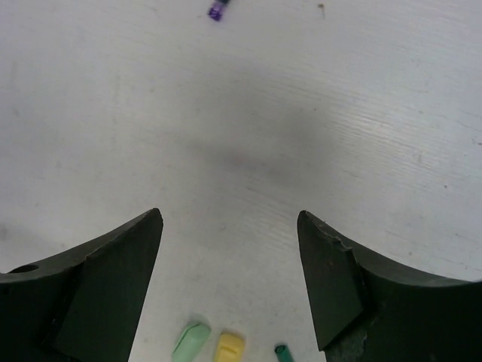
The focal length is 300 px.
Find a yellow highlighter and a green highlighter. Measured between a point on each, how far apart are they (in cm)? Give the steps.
Yellow highlighter: pixel (230, 350), depth ≈ 25.6 cm
Green highlighter: pixel (194, 335), depth ≈ 27.0 cm
Difference across the image ≈ 3.4 cm
Depth difference = 27.0 - 25.6 = 1.4 cm
Distance = sqrt(difference across the image^2 + depth difference^2) = sqrt(3.4^2 + 1.4^2) = 3.7 cm
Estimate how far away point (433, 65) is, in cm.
19.4
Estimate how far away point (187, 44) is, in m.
0.228
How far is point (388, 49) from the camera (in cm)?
19.8
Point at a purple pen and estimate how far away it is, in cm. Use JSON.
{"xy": [215, 13], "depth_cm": 21.2}
